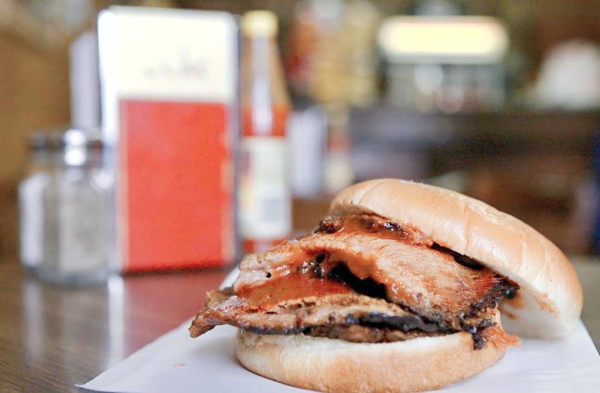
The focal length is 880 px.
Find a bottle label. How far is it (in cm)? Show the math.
Position in the image: (264, 189)
Endpoints: (263, 137), (265, 238)
Span in the image = sqrt((265 - 263)^2 + (238 - 137)^2) = 101 px
Physical span: about 7.4 cm
Depth = focal length * physical span / span in the image = 880 * 7.4 / 101 = 64.5 cm
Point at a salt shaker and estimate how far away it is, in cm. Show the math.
Position in the image: (76, 212)
Endpoints: (74, 283), (80, 130)
Span in the image = sqrt((80 - 74)^2 + (283 - 130)^2) = 153 px
Physical span: about 9.4 cm
Depth = focal length * physical span / span in the image = 880 * 9.4 / 153 = 54.1 cm
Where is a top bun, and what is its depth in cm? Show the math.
Position in the image: (485, 246)
Endpoints: (369, 180), (580, 308)
Span in the image = sqrt((580 - 369)^2 + (308 - 180)^2) = 247 px
Physical span: about 10.9 cm
Depth = focal length * physical span / span in the image = 880 * 10.9 / 247 = 38.8 cm
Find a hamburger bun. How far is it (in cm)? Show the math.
Position in the image: (365, 362)
Endpoints: (237, 358), (496, 362)
Span in the image = sqrt((496 - 237)^2 + (362 - 358)^2) = 259 px
Physical span: about 10.3 cm
Depth = focal length * physical span / span in the image = 880 * 10.3 / 259 = 35.0 cm
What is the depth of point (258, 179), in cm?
63.7
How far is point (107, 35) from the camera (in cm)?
54.4
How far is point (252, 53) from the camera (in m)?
0.734
